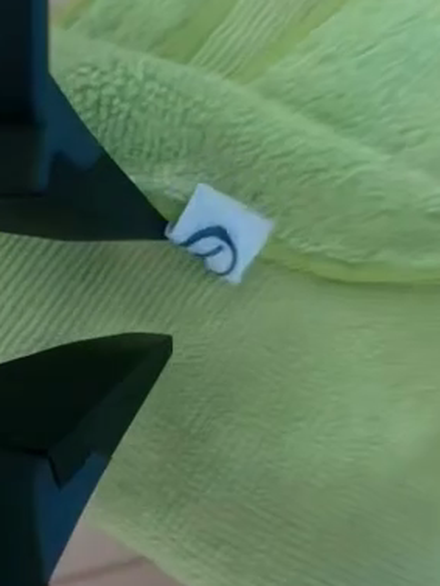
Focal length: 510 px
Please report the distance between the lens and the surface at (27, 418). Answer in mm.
Roughly 69 millimeters.

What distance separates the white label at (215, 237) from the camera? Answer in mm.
Roughly 120 millimeters.

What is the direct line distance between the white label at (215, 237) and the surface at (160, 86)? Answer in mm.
Roughly 39 millimeters.

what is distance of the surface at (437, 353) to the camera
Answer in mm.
Roughly 124 millimeters.

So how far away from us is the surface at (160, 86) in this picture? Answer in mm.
Roughly 118 millimeters.

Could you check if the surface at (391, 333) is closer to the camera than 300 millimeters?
Yes.

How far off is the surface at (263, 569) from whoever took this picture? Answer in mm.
Roughly 125 millimeters.

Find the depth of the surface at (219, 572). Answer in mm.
Roughly 126 millimeters.

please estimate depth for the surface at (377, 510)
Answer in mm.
Roughly 126 millimeters.

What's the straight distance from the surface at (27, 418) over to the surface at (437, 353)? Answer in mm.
Roughly 96 millimeters.

